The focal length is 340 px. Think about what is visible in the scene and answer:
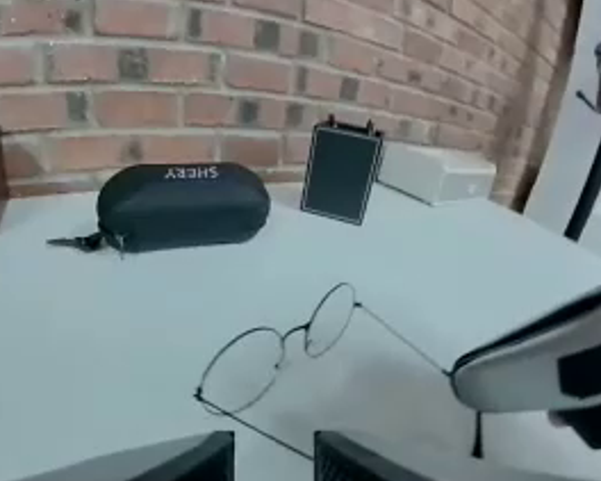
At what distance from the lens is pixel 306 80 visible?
0.55 meters

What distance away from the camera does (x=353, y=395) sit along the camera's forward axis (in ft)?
0.66

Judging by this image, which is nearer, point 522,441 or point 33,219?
point 522,441

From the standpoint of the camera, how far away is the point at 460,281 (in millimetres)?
367

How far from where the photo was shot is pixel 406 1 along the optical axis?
591mm

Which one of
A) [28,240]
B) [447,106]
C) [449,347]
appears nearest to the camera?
[449,347]

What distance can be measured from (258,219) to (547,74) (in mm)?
1300

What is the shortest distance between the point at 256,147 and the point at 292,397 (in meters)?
0.45

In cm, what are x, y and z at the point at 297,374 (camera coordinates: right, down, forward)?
(-0.2, 8.5, 20.7)

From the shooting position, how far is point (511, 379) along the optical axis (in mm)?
134

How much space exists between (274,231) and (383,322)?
0.18m

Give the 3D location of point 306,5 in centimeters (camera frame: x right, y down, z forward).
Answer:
(1.3, -37.0, 49.0)

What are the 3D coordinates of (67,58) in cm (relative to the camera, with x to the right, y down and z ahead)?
(-28.0, -22.9, 34.4)

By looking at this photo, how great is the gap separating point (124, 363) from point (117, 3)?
42.2 centimetres

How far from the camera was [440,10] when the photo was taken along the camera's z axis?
646 mm

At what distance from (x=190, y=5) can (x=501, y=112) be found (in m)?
0.94

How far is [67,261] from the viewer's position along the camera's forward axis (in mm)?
269

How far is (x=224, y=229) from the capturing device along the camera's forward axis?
0.33 metres

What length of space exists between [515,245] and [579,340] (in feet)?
1.58

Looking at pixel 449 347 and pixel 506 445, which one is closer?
pixel 506 445

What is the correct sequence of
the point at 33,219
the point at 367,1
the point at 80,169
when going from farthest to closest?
the point at 367,1 → the point at 80,169 → the point at 33,219

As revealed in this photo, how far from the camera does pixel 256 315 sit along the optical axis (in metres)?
0.25

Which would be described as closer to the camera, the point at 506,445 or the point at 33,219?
the point at 506,445
